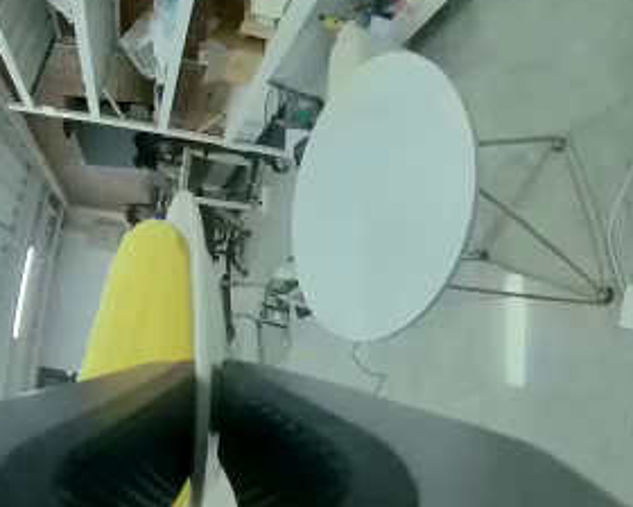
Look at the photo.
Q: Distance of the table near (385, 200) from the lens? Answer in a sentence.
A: From the viewpoint of this photo, the table near (385, 200) is 0.6m away.
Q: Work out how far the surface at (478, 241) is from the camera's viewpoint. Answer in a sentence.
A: The z-distance from the camera to the surface at (478, 241) is 1.1m.
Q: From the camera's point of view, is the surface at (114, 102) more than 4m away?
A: No.
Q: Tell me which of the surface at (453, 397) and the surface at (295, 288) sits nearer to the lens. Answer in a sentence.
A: Of the surface at (453, 397) and the surface at (295, 288), the shallower in depth is the surface at (453, 397).
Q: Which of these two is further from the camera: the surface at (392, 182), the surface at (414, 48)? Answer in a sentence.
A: Checking the surface at (392, 182) against the surface at (414, 48), the farther from the camera turns out to be the surface at (414, 48).
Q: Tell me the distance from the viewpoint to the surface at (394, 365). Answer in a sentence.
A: Seen from the camera, the surface at (394, 365) lies at a depth of 1.4m.
